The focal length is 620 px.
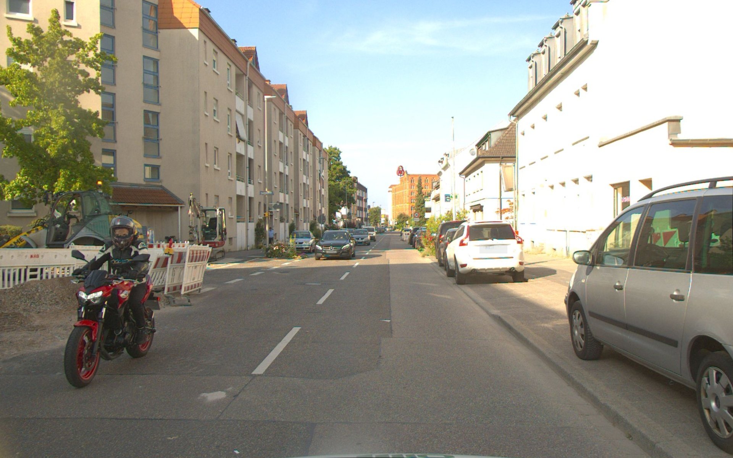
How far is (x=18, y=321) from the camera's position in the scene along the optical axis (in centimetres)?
950

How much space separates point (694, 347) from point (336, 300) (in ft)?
30.0

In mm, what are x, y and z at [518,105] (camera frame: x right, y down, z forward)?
(7897, -6172, 33289)

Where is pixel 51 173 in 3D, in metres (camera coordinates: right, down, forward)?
(-12.70, -1.95, 24.41)

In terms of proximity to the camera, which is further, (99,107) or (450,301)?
(99,107)

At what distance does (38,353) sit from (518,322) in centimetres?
665

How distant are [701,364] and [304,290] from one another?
1155 cm

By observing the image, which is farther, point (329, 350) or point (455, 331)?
point (455, 331)

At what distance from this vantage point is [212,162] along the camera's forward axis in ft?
119

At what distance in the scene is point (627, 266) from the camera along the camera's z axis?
18.8ft

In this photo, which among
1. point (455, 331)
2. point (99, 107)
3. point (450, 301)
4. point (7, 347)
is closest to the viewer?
point (7, 347)

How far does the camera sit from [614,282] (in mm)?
5794

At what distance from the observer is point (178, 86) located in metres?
33.9

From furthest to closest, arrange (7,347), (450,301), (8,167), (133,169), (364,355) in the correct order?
1. (133,169)
2. (8,167)
3. (450,301)
4. (7,347)
5. (364,355)

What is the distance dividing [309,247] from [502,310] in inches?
1098

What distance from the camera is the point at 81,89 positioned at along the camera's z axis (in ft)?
82.5

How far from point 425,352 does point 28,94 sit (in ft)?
71.5

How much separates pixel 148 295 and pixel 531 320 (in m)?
5.64

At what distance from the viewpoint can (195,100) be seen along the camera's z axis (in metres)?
33.9

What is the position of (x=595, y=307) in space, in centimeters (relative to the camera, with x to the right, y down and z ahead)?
(230, 81, 636)

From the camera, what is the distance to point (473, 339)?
8.50 m

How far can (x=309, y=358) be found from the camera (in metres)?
7.21

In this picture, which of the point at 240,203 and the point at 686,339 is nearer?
the point at 686,339
